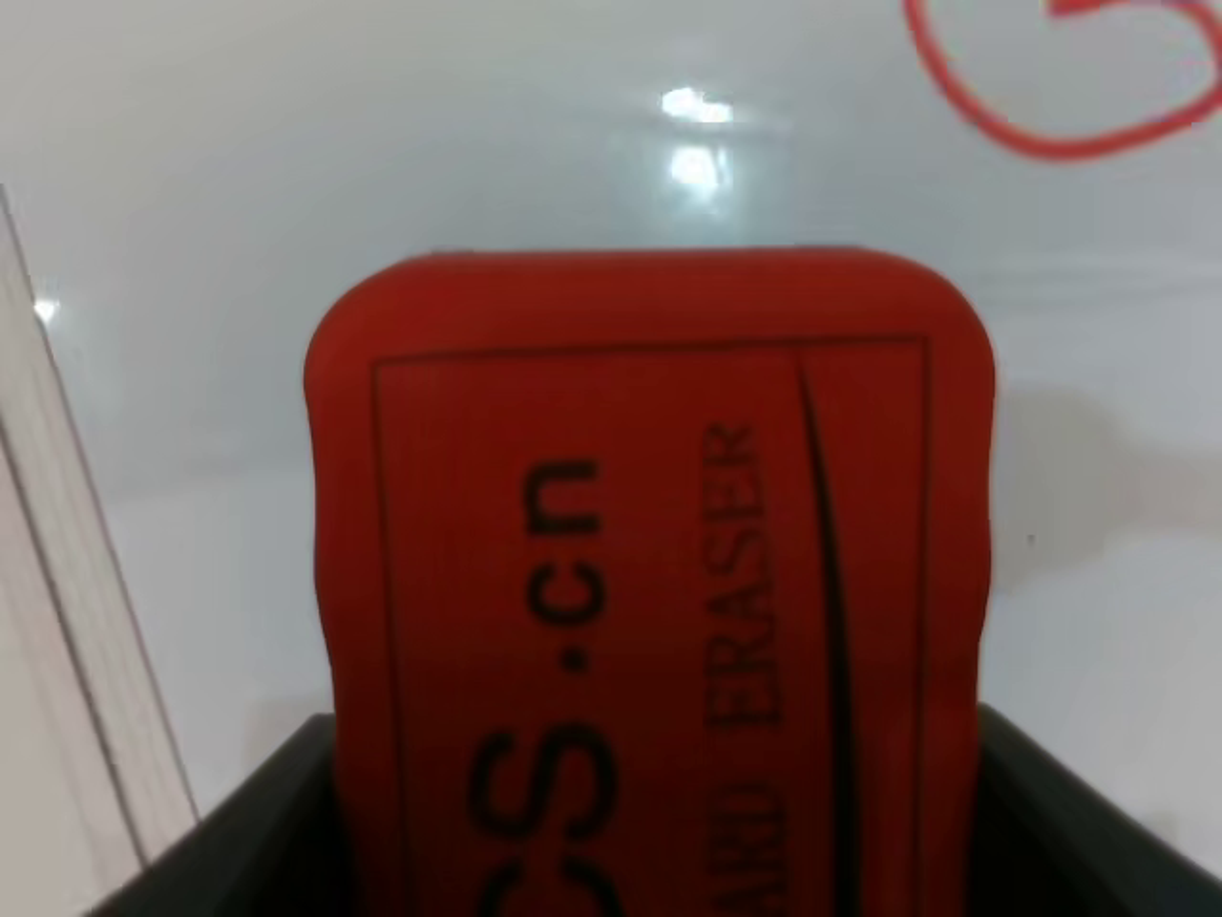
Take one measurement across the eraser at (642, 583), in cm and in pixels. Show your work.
True size ≈ 5.6 cm
Opposite edges: (317, 583), (988, 583)
Apparent size = 988 - 317 = 671 px
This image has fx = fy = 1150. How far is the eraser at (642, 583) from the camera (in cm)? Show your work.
Distance = focal length * true size / apparent size = 1150 * 5.6 / 671 = 9.6 cm
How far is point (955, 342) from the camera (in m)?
0.10
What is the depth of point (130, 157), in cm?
16.4
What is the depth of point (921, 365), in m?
0.09
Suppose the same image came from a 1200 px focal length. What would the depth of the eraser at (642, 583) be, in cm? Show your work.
Distance = focal length * true size / apparent size = 1200 * 5.6 / 671 = 10.0 cm
